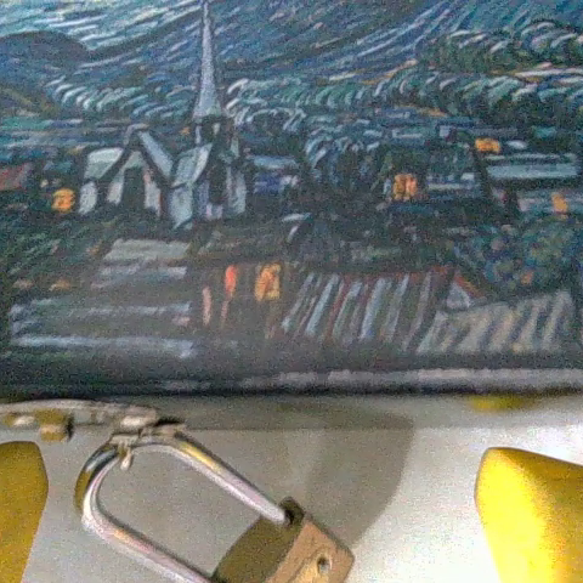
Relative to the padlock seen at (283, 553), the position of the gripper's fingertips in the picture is higher.
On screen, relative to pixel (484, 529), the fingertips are higher.
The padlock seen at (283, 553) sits 2.5 centimeters from the gripper's fingertips.
